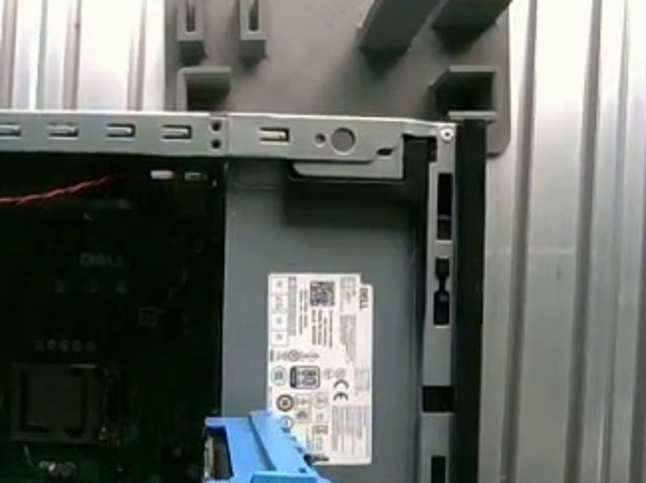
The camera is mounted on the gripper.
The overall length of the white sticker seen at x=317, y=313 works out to 0.073 m.
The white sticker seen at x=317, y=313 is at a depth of 0.319 m.
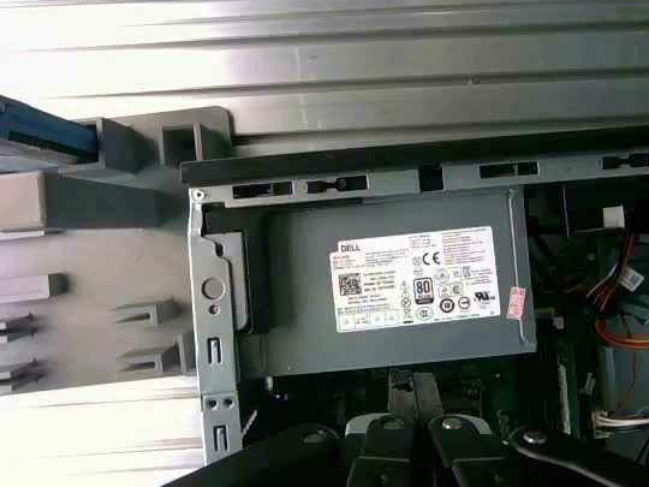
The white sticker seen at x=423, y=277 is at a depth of 0.223 m.
